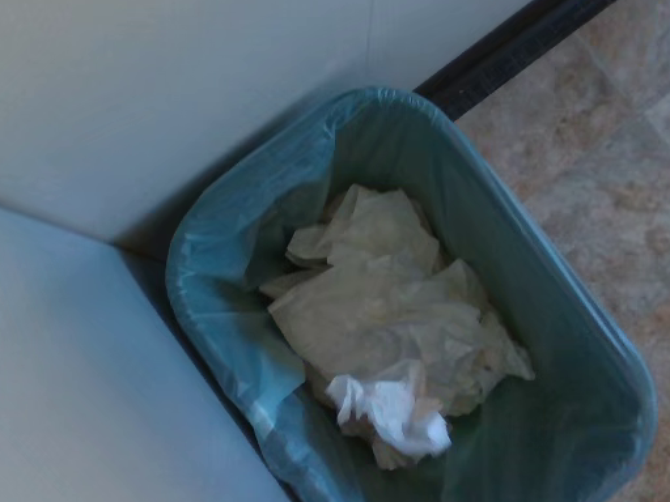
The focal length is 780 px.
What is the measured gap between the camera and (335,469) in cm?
59.7

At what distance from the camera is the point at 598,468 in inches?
23.64

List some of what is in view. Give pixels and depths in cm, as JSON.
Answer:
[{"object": "trash bin", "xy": [584, 314], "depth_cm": 60.6}, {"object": "tissue", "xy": [390, 413], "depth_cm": 68.4}]

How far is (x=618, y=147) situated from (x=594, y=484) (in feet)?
1.597

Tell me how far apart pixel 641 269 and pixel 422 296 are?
14.31 inches

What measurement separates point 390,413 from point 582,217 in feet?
1.322

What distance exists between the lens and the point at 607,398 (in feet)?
2.037

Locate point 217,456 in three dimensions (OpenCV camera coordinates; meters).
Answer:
(-0.068, 0.120, 0.462)

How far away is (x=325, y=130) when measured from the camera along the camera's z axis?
562 millimetres

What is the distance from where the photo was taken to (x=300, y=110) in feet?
1.945

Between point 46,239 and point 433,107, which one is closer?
point 46,239

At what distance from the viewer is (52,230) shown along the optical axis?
1.485 ft

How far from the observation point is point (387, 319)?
0.715m

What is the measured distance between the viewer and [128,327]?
46.3 cm

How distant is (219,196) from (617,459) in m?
0.352

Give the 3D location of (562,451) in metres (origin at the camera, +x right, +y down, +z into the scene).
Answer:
(0.183, 0.162, 0.640)
